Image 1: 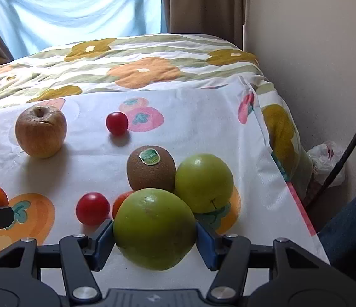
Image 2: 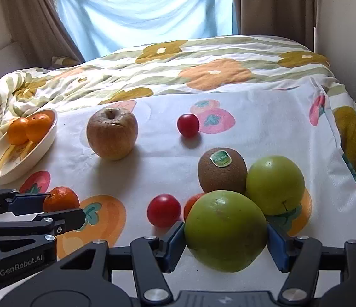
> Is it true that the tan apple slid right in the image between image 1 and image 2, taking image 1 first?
yes
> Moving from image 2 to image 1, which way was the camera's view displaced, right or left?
right
